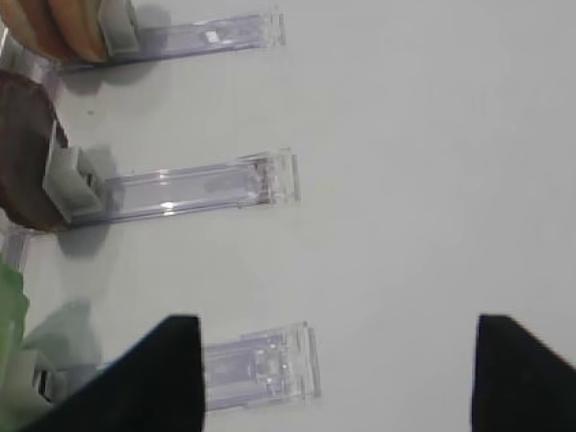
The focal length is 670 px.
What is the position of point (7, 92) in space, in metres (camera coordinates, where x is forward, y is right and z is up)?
(0.333, -0.133, 0.059)

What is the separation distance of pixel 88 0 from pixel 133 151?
3.80 inches

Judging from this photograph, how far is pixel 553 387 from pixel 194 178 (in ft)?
1.091

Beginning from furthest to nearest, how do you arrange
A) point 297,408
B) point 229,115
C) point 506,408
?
point 229,115 > point 297,408 > point 506,408

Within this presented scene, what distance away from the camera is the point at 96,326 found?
13.67 inches

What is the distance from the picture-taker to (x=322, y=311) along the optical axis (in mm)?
339

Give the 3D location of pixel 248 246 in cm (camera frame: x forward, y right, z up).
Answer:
(36.9, -2.2, -1.7)

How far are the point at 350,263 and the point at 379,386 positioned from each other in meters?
0.071

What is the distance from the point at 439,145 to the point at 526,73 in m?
0.090

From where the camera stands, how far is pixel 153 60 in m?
0.478

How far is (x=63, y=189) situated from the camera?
35.8cm

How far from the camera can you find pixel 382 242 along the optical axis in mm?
362

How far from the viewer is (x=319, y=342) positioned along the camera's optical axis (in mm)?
328

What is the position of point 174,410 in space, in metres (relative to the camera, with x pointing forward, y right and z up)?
(0.102, -0.017, -0.029)

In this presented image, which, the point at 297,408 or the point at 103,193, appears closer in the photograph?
the point at 297,408

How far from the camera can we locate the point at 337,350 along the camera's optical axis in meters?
0.324

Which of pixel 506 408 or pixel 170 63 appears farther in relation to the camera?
pixel 170 63

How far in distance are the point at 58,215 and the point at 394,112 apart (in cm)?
20.9

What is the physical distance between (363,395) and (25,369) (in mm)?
147

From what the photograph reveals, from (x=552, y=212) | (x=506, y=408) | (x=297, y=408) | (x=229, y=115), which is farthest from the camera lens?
(x=229, y=115)

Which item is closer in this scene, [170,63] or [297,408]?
[297,408]

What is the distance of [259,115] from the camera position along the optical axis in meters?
0.435

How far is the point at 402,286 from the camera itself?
34.3 centimetres
